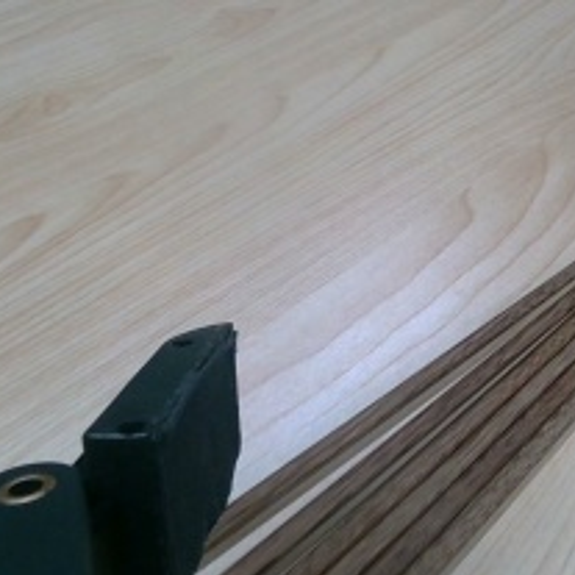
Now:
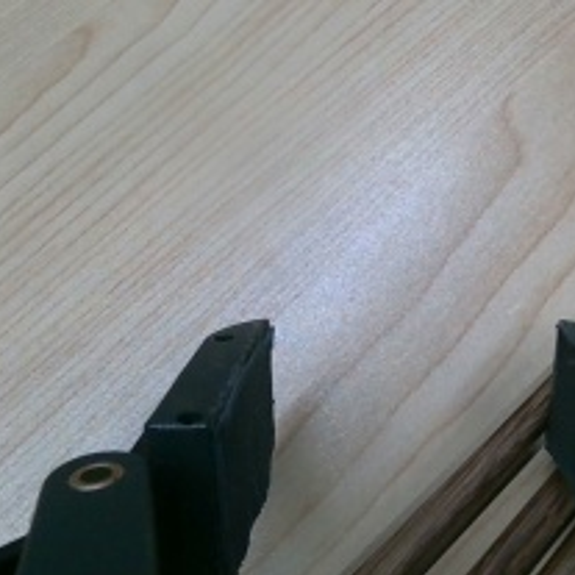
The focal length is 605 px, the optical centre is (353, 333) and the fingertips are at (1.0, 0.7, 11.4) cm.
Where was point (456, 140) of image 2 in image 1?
[436, 207]
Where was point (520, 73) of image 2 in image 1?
[475, 178]
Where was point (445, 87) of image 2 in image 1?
[432, 180]
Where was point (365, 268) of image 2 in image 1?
[355, 279]
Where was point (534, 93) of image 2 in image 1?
[482, 188]
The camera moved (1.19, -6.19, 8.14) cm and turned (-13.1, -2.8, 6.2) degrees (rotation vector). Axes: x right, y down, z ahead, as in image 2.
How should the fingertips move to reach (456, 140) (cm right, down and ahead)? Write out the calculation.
In image 1: (436, 207)
Lens distortion: small
Corrected for the turn = (436, 207) rotated by (13.1, 2.8, -6.2) degrees = (451, 40)
Shift in y = 40 - 140 = -100 px
Pixels from centre = 40 - 333 = -293 px
Depth = (focal length × move down - pixels from centre × move ahead) / shift = (605 × (-6.19) - (-293) × 8.14) / (-100) = (-3744.95 - (-2385.02)) / (-100) = -1359.93 / (-100) = 13.6 cm
Right of the camera = (x - centre x) × depth / focal length = (456 - 353) × 13.6 / 605 = 2.3 cm
Down from the camera = (y - centre y) × depth / focal length = (140 - 333) × 13.6 / 605 = -4.3 cm
From the fingertips = (right, down, depth) - fingertips = (2.3, -4.3, 13.6) - (1.0, 0.7, 11.4) = (1.3, -5.0, 2.2) cm
Would closing now pinch that exact spot? no
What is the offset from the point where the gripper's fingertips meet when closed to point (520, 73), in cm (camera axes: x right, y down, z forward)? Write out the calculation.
In image 1: (475, 178)
Lens distortion: small
Corrected for the turn = (475, 178) rotated by (13.1, 2.8, -6.2) degrees = (492, 0)
Shift in y = 0 - 73 = -73 px
Pixels from centre = 0 - 333 = -333 px
Depth = (focal length × move down - pixels from centre × move ahead) / shift = (605 × (-6.19) - (-333) × 8.14) / (-73) = (-3744.95 - (-2710.62)) / (-73) = -1034.33 / (-73) = 14.2 cm
Right of the camera = (x - centre x) × depth / focal length = (520 - 353) × 14.2 / 605 = 3.9 cm
Down from the camera = (y - centre y) × depth / focal length = (73 - 333) × 14.2 / 605 = -6.1 cm
From the fingertips = (right, down, depth) - fingertips = (3.9, -6.1, 14.2) - (1.0, 0.7, 11.4) = (2.9, -6.8, 2.8) cm
Would closing now pinch that exact spot? no
